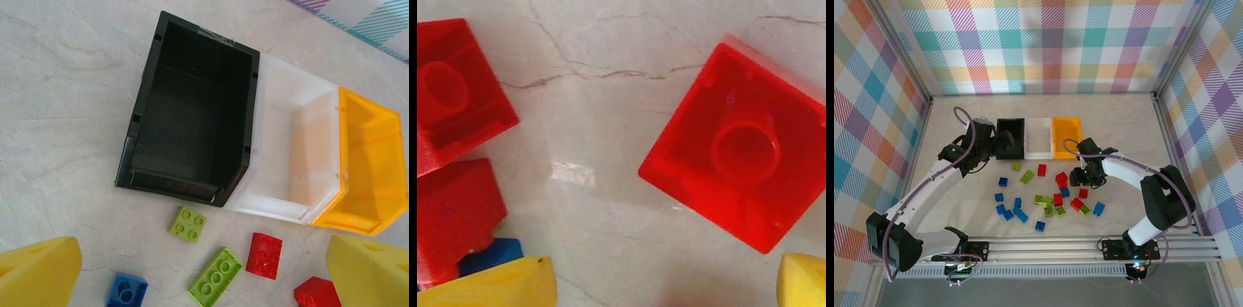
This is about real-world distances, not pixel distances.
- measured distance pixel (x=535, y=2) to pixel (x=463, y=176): 5.0 centimetres
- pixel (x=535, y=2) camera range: 10.0 centimetres
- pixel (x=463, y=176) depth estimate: 11.2 centimetres
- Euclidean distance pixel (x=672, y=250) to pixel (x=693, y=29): 6.2 centimetres
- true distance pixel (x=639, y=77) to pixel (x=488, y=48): 4.2 centimetres
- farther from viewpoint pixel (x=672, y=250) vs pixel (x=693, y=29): Pixel (x=672, y=250)
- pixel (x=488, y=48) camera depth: 10.9 centimetres
